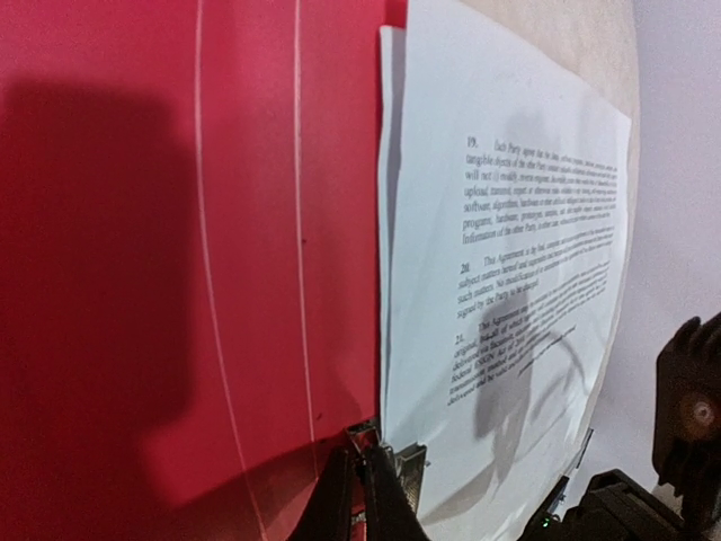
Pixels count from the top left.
Question: Camera-to-spot at x=496, y=374 range?
a: 0.15m b: 0.09m
Answer: a

Question: Out of the spot at x=290, y=268 and the spot at x=620, y=442, which is closer in?
a: the spot at x=620, y=442 b: the spot at x=290, y=268
Answer: b

Question: Along the viewing direction, how far away is the spot at x=658, y=316?
a: 0.23m b: 0.39m
Answer: b

Question: Find the depth of the spot at x=445, y=194.
a: 0.33m b: 0.10m c: 0.22m d: 0.15m
Answer: b

Question: checking depth order, the spot at x=70, y=165 or the spot at x=214, y=462 nearer the camera?
a: the spot at x=214, y=462 b: the spot at x=70, y=165
Answer: b

Question: Straight-line distance, the spot at x=70, y=165 to the spot at x=214, y=462?
a: 0.04m b: 0.06m c: 0.10m d: 0.17m
Answer: b

